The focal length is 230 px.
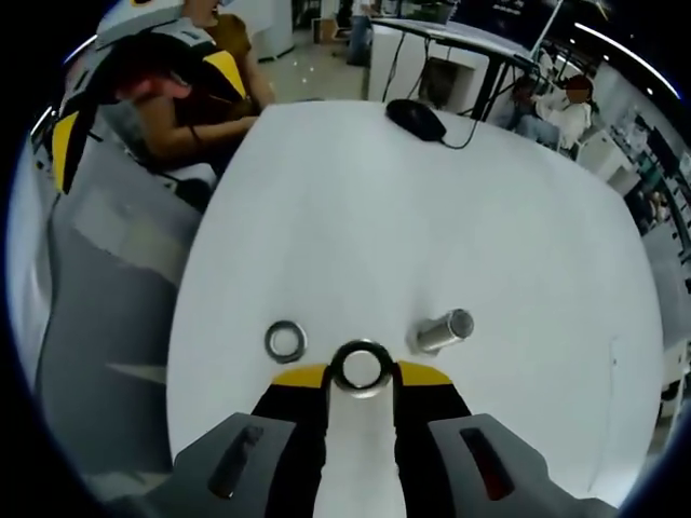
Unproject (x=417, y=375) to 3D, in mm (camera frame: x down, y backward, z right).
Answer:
(50, -90, 28)

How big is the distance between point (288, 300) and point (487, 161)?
338 mm

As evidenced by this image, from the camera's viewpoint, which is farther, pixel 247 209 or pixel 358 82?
pixel 358 82

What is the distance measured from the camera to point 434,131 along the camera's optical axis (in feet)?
0.93

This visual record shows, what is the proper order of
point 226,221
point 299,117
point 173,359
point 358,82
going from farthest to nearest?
point 358,82 > point 299,117 > point 226,221 > point 173,359

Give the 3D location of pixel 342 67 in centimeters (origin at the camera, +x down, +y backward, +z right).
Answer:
(-276.4, -236.8, -15.3)

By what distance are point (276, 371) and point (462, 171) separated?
317 mm

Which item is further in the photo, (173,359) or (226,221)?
(226,221)

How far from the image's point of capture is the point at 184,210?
0.23 meters

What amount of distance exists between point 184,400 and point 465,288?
28.8cm

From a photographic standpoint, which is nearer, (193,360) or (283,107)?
(193,360)

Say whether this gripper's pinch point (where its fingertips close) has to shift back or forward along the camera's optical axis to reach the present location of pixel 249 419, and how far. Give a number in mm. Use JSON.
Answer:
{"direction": "back", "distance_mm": 73}

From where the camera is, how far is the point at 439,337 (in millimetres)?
131

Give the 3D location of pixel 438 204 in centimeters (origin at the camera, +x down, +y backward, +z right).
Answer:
(-6.5, -24.0, 9.6)

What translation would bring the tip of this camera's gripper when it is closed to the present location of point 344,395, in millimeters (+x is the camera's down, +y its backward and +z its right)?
(41, -31, -11)

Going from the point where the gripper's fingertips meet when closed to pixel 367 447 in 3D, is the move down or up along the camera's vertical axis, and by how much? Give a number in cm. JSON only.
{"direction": "down", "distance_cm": 8.3}

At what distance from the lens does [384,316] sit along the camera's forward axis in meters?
0.18

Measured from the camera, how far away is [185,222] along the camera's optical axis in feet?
0.76

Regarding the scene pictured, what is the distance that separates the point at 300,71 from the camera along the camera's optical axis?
2.31 meters

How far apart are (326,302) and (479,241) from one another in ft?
0.56

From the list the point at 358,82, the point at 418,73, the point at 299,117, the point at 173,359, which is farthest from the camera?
the point at 358,82

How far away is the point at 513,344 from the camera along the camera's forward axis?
17.2 centimetres

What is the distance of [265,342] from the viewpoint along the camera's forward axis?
0.17 meters

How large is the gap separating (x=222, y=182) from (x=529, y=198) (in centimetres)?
43.3

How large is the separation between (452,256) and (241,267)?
0.674 ft

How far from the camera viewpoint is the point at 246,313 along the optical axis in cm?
18.2

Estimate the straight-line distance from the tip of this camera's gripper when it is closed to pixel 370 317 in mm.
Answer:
62
